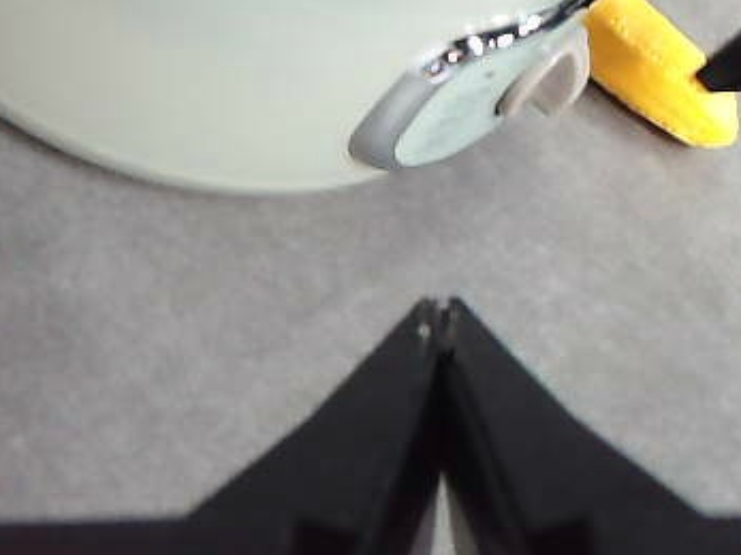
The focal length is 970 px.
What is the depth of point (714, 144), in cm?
45.8
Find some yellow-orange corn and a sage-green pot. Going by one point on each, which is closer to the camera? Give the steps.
Yellow-orange corn: at (658, 73), depth ~ 43.3 cm
Sage-green pot: at (148, 30), depth ~ 23.9 cm
Comparison: 23.9 < 43.3
Closer to the camera: sage-green pot
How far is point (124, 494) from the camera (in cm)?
27.5
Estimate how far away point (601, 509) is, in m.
0.079
